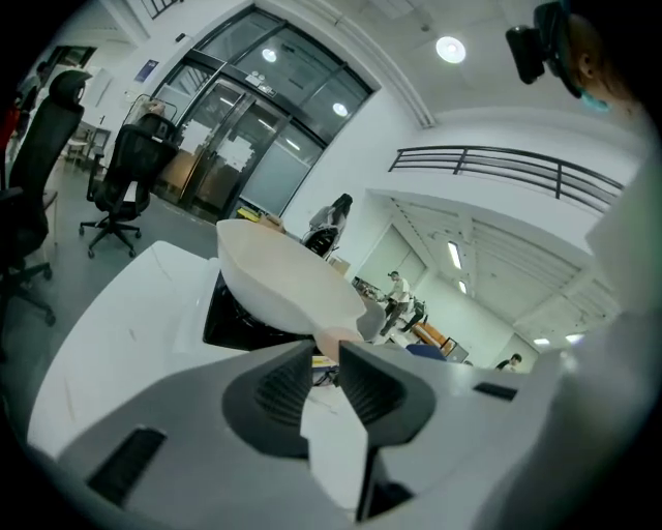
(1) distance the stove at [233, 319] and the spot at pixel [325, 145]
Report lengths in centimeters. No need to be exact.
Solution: 336 centimeters
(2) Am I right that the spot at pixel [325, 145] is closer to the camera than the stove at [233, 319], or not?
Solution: no
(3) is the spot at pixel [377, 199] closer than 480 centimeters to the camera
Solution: yes
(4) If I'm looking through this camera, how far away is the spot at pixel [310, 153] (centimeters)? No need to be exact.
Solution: 260 centimeters
